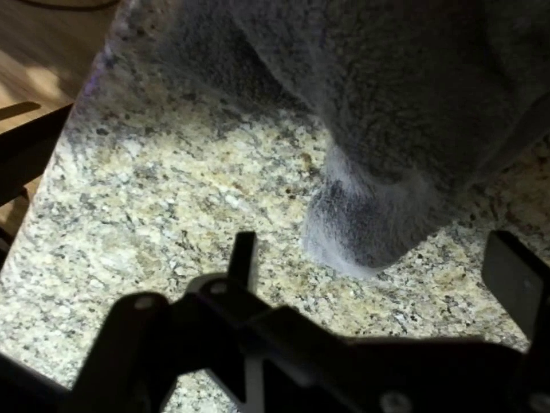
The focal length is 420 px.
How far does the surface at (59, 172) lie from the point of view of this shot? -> Around 13.5 in
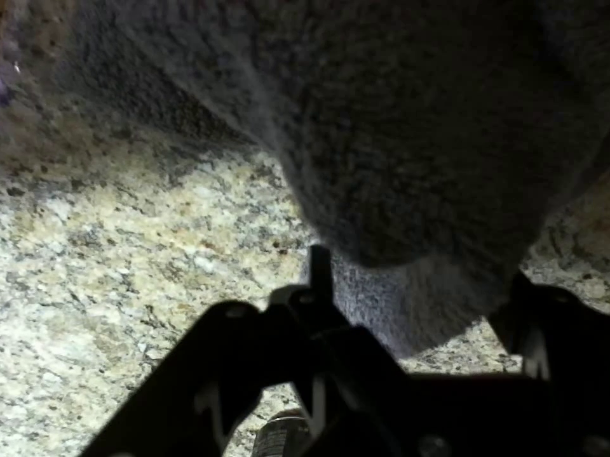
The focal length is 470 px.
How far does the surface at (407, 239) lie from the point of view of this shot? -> Around 4.2 in
